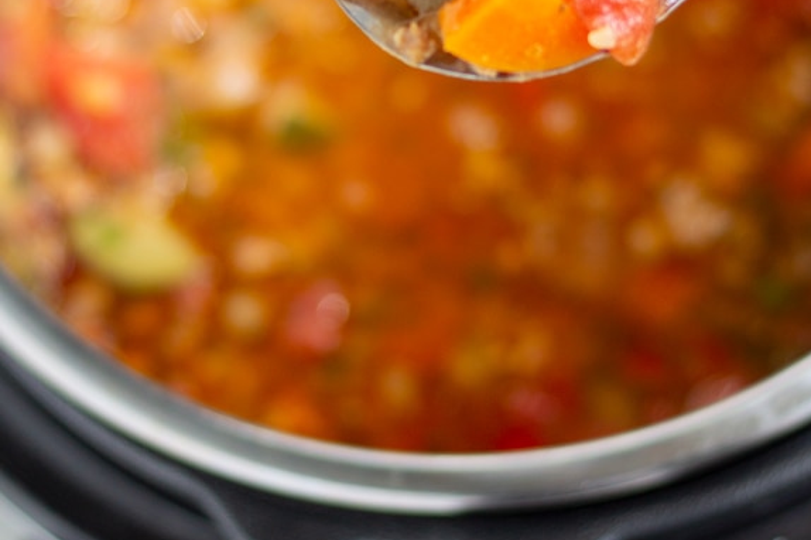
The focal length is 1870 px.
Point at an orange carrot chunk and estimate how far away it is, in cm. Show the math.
Position in the image: (514, 17)
Endpoints: (441, 9), (584, 27)
Size in the image = √((584 - 441)² + (27 - 9)²) = 144 px
Real size ≈ 2.0 cm
Depth = focal length · real size / size in the image = 1870 · 2.0 / 144 = 26.0 cm
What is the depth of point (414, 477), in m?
0.269
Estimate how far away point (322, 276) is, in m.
0.376
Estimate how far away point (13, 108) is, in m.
0.383
